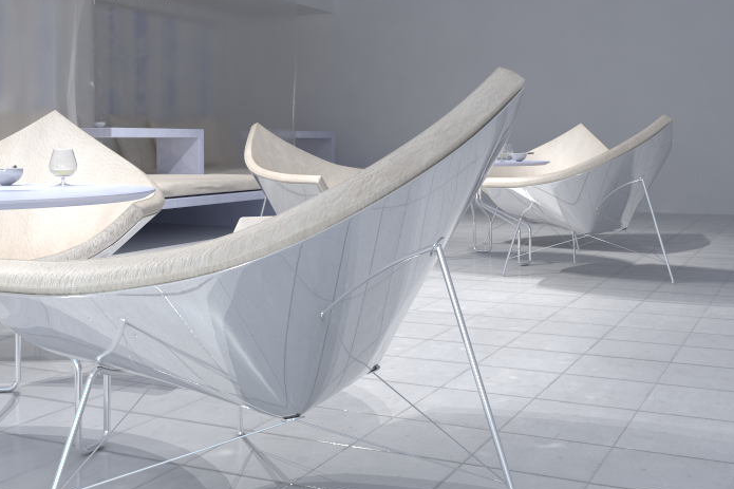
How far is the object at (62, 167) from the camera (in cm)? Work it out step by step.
Edges: (62, 149), (63, 185)
True size ~ 9.2 cm
Size in the image = sqrt((63 - 62)**2 + (185 - 149)**2) = 36 px
Focal length ~ 940 px
Depth = focal length * true size / size in the image = 940 * 9.2 / 36 = 240.2 cm
